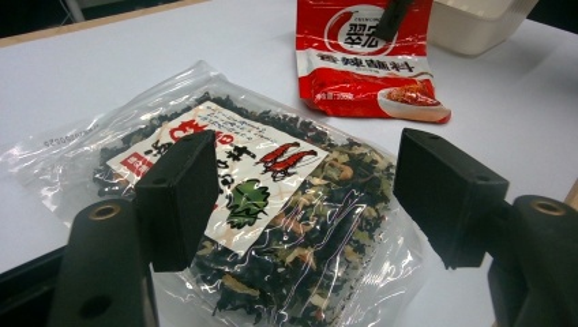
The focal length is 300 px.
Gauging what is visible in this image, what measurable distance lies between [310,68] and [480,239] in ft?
0.90

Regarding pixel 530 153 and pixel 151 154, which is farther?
pixel 530 153

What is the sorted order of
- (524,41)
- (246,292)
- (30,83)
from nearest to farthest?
(246,292) → (30,83) → (524,41)

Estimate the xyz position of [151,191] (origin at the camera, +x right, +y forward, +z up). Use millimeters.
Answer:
(-35, 74, -7)

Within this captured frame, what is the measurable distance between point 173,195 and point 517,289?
82mm

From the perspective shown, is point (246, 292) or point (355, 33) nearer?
point (246, 292)

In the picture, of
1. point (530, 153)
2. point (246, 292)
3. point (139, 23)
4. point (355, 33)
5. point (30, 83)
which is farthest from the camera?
point (139, 23)

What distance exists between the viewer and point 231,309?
0.15 m

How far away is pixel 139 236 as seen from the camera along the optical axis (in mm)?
68

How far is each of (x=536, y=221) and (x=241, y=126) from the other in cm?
20.2

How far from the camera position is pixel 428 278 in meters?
0.18

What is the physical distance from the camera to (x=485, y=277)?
0.610ft

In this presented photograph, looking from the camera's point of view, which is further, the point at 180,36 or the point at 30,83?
the point at 180,36

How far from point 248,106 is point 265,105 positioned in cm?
1.6

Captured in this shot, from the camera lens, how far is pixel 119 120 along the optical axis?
0.815 ft

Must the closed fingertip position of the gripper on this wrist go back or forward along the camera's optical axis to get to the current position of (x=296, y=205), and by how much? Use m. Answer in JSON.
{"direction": "forward", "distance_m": 0.075}

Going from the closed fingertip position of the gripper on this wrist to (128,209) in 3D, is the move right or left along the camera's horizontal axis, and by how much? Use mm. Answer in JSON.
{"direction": "left", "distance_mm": 45}

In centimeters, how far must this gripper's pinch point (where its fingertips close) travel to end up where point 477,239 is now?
6.0

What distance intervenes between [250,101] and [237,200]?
0.411 ft

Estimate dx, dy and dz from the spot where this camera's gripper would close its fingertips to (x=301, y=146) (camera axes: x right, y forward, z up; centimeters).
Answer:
(0.5, 11.4, 0.8)

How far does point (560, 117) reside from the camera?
306 mm

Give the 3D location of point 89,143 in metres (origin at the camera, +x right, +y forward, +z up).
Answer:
(-0.154, 0.226, 0.015)

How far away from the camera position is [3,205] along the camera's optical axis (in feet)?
0.64

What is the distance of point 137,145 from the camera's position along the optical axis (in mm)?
217

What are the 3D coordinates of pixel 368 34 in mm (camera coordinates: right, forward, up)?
(97, 358, 157)

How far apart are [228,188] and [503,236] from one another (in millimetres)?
150

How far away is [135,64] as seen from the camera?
0.33 meters
